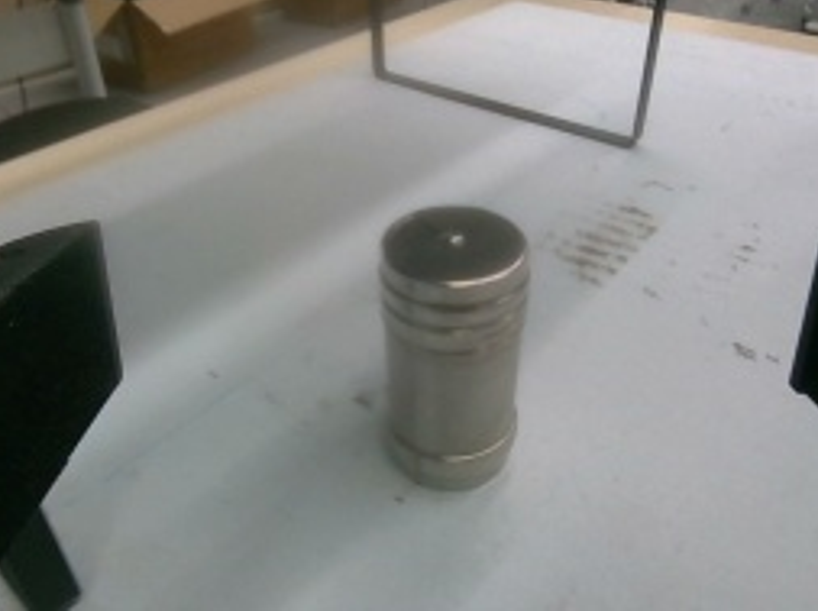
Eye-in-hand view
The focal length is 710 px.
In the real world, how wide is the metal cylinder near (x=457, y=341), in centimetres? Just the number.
3.6
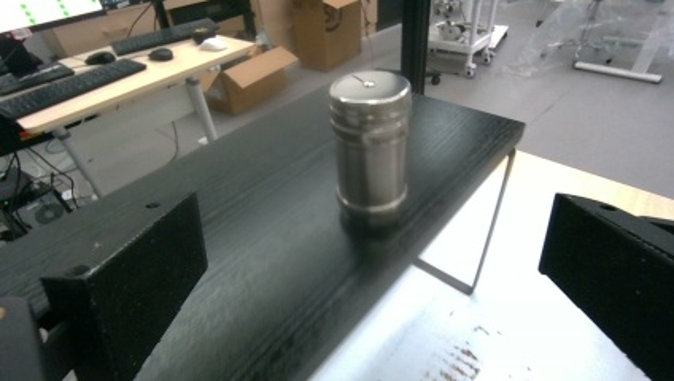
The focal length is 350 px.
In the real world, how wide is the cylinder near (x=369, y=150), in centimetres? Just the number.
3.6
